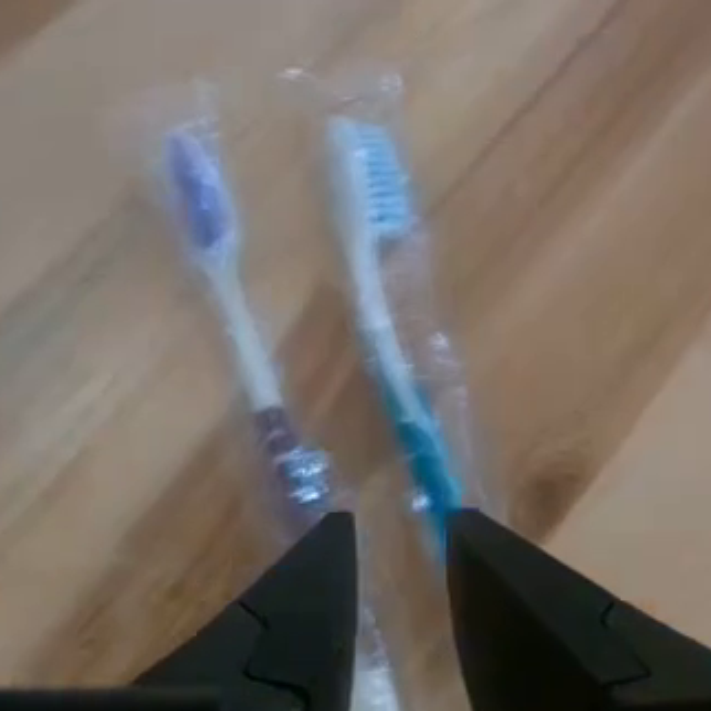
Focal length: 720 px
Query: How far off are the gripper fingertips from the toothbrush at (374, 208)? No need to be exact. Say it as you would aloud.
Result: Ten centimetres
